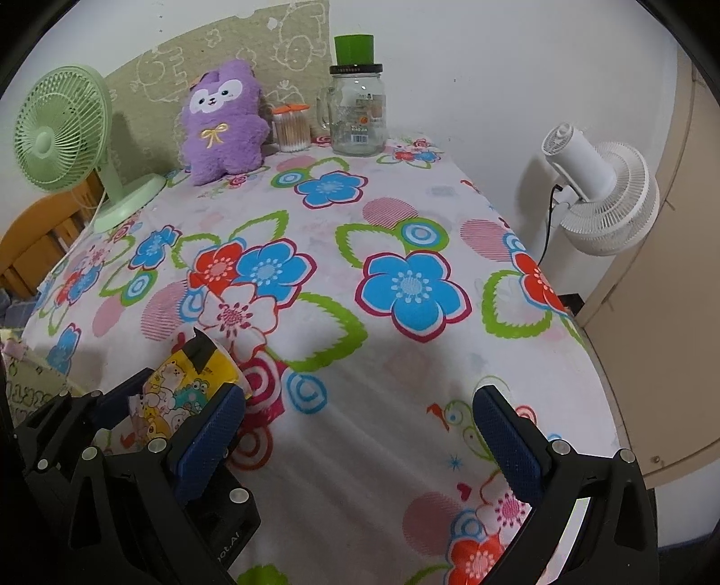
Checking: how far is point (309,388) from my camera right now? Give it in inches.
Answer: 5.9 inches.
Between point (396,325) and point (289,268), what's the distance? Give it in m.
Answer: 0.096 metres.
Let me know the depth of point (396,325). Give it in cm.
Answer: 17.5 centimetres.
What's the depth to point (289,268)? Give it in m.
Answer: 0.211 metres.
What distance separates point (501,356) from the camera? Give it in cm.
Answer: 15.6 centimetres.
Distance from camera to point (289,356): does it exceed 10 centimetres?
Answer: Yes.
